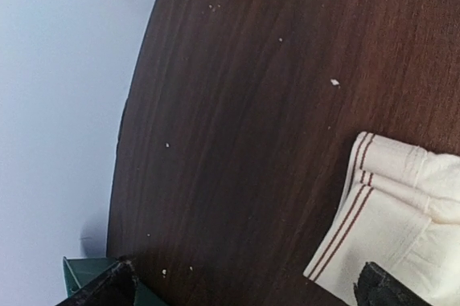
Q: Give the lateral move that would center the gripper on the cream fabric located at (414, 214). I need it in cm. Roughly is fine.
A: 7 cm right
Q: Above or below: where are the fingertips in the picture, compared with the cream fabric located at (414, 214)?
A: below
